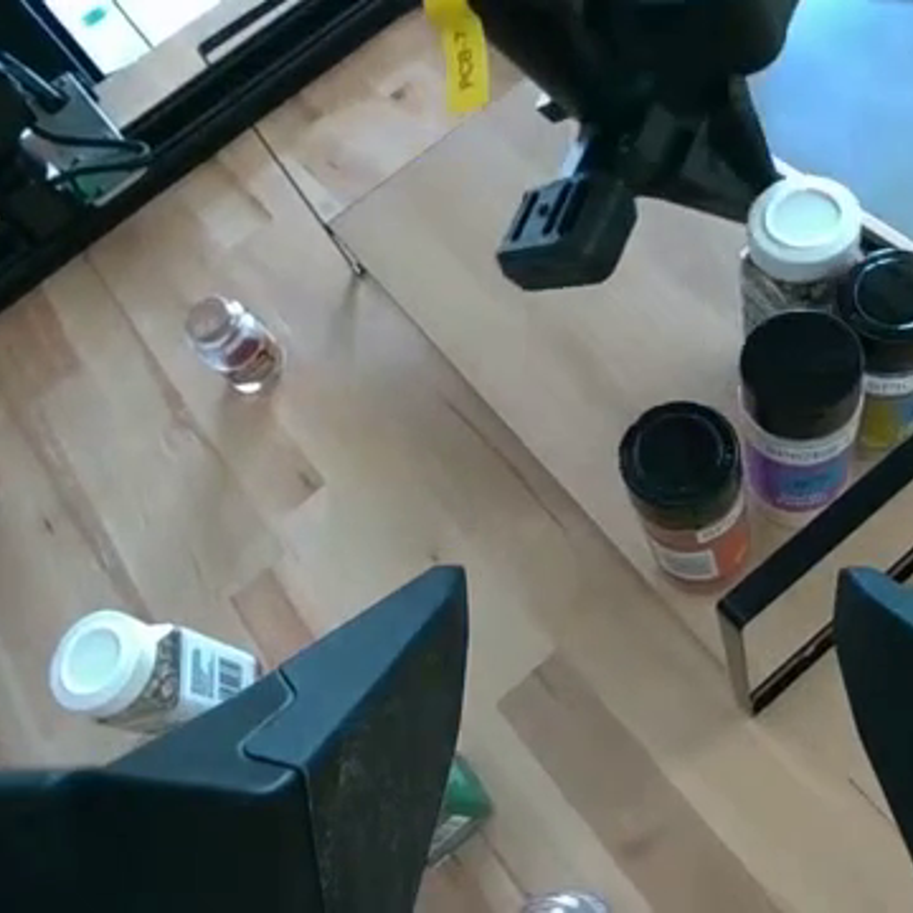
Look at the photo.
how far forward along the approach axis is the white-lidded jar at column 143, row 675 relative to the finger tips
Approximately 21.4 cm.
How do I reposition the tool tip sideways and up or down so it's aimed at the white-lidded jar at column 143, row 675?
Adjust 20.7 cm left and 16.4 cm down.
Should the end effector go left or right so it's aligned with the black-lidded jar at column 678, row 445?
I'd say right.
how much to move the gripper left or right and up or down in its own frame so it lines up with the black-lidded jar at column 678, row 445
Move the gripper 2.5 cm right and 4.5 cm down.
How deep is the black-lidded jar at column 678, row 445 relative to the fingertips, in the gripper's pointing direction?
It's 18.9 cm.
